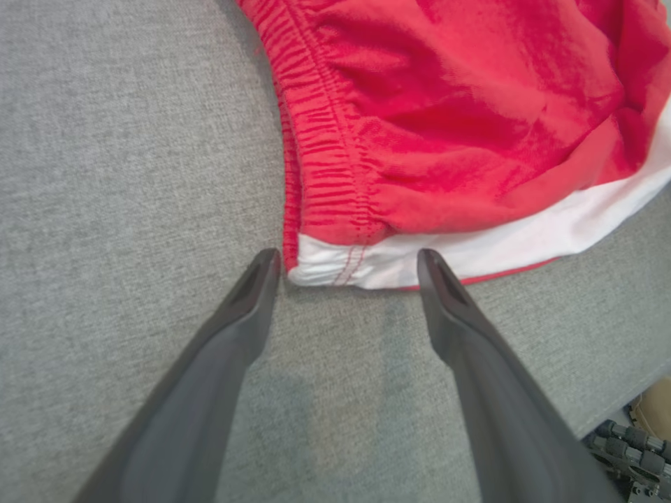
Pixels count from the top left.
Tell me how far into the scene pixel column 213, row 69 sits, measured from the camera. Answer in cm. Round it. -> about 13 cm
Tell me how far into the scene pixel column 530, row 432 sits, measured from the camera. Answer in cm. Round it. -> about 6 cm
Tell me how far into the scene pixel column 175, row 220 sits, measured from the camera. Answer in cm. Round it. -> about 11 cm
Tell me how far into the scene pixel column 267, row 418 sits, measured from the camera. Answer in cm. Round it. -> about 11 cm
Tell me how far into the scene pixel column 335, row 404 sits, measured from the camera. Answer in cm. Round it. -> about 12 cm
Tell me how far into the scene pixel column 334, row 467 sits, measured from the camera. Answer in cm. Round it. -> about 11 cm
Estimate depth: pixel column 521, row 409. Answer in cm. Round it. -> about 6 cm
